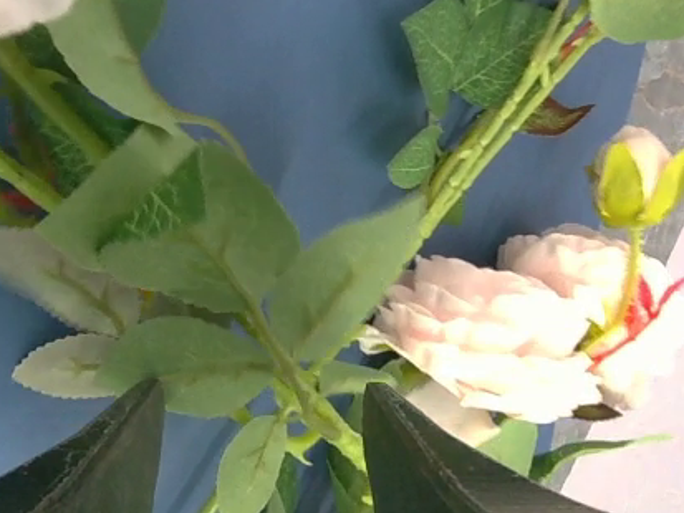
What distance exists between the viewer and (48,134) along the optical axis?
0.369ft

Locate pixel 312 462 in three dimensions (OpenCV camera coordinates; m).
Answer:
(-0.010, 0.070, 0.216)

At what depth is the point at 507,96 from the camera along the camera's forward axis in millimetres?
207

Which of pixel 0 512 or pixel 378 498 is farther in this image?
pixel 378 498

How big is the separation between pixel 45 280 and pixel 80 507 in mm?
54

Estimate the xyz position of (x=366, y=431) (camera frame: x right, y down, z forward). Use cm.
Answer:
(0.5, 3.6, 13.2)

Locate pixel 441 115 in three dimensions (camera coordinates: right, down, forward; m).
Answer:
(0.028, -0.041, 0.196)

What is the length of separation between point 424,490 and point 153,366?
0.059 meters

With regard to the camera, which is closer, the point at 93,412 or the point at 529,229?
the point at 93,412

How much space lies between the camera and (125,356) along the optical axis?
119 millimetres

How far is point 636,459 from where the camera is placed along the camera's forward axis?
1.343ft

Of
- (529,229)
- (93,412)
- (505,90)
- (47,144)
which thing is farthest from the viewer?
(529,229)

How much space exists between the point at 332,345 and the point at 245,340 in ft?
0.064

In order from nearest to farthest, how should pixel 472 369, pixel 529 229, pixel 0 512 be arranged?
pixel 0 512
pixel 472 369
pixel 529 229

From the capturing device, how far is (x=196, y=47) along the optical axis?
151 mm

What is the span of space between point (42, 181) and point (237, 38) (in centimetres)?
6.6

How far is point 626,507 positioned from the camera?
406 mm

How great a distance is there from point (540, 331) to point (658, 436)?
0.257 m

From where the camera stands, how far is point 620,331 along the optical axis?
226mm

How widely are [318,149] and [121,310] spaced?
0.268 ft

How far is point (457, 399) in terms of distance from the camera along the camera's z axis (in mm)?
190

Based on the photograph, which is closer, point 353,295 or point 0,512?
point 0,512

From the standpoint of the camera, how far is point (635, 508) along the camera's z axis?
15.88 inches
